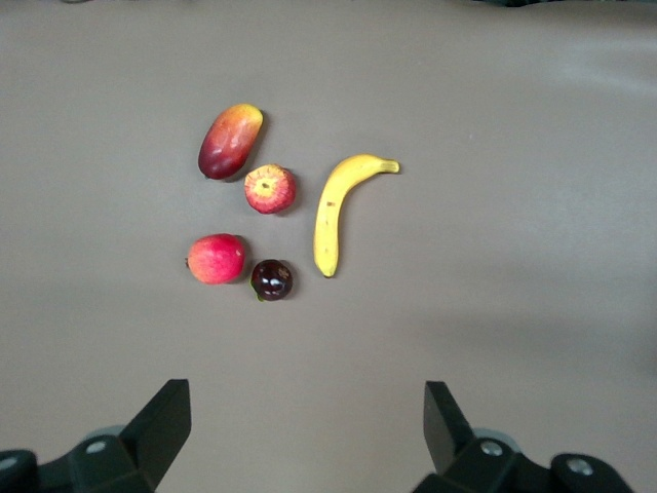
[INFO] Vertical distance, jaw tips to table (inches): 17.1
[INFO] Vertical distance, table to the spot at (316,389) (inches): 0.0
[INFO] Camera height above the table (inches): 23.4
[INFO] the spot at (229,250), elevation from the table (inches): 2.2
